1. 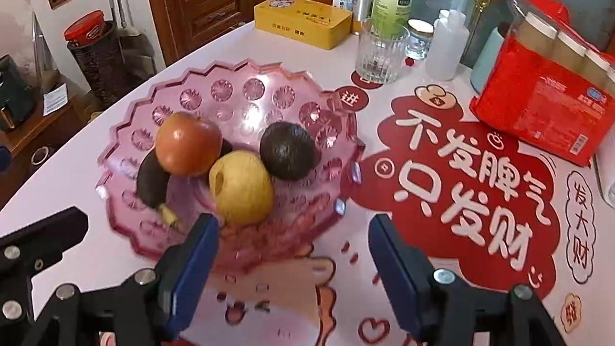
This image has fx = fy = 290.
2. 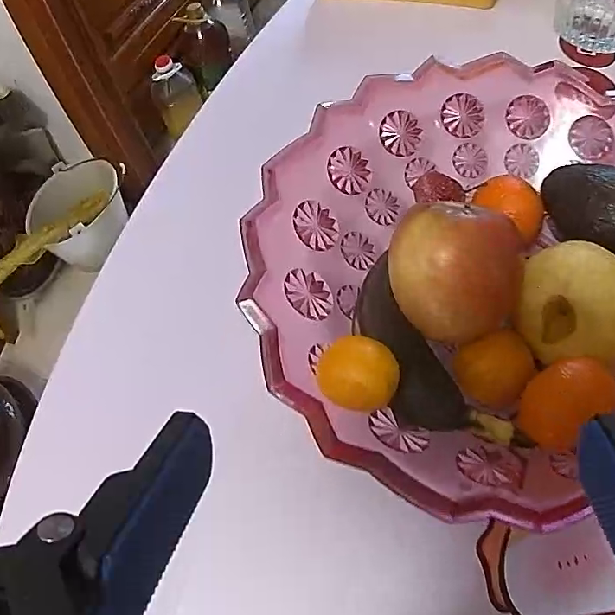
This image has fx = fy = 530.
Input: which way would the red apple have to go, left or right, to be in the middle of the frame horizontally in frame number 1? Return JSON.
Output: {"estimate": "right"}
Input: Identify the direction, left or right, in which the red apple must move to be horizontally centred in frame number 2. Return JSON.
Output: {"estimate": "left"}
